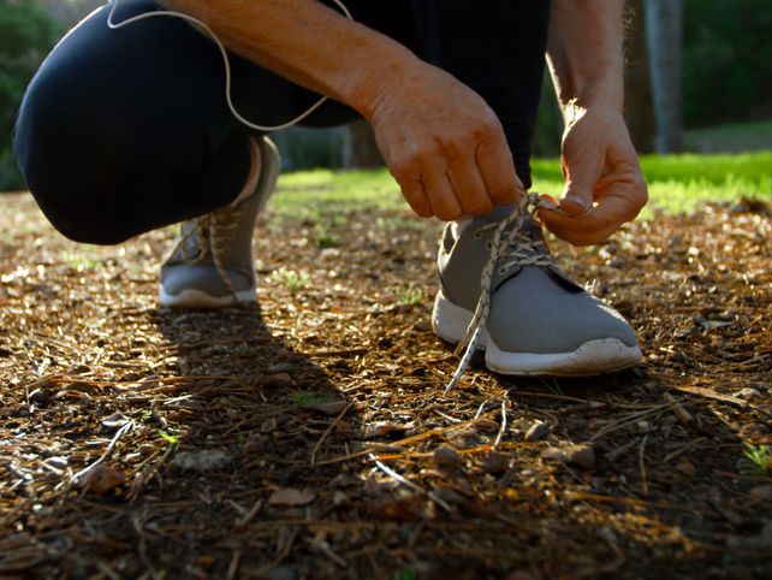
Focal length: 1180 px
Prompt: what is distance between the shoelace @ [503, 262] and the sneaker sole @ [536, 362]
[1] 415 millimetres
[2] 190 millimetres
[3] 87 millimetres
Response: [3] 87 millimetres

